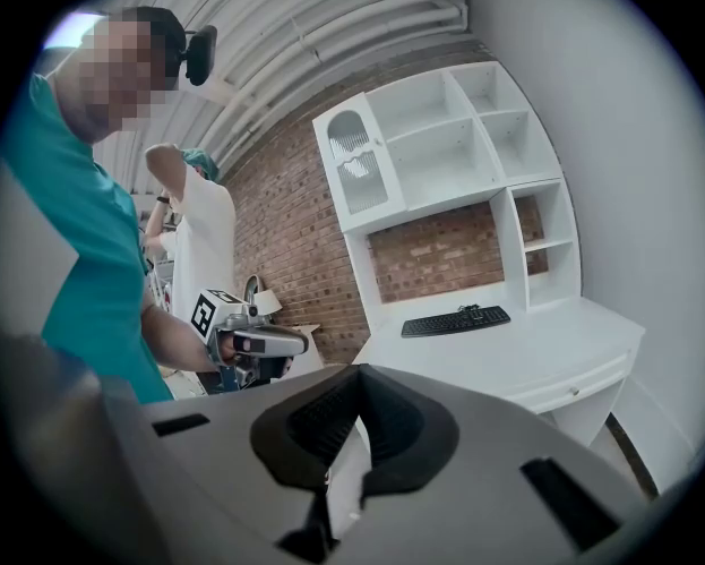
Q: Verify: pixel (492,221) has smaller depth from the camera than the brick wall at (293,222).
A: yes
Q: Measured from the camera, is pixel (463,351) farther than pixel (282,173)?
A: no
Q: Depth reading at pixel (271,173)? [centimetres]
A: 126.5 cm
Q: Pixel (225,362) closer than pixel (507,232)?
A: yes
